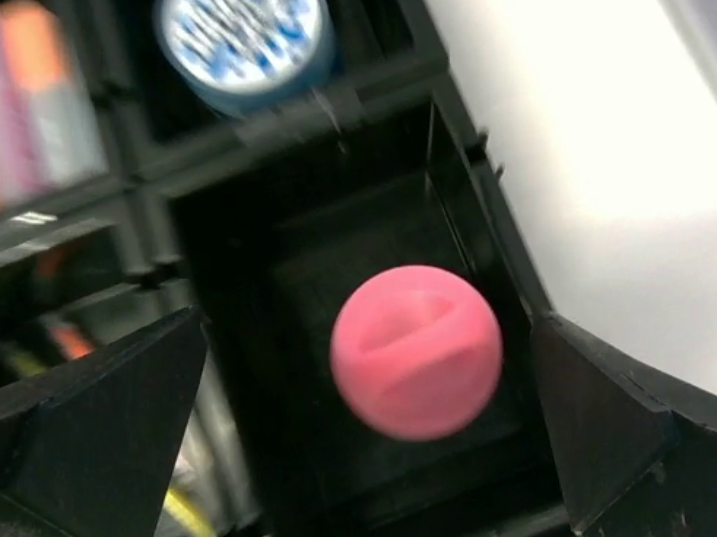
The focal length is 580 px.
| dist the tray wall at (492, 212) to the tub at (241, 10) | 12.4 centimetres |
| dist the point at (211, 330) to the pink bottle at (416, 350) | 9.0 centimetres |
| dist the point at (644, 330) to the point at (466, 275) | 8.5 centimetres |
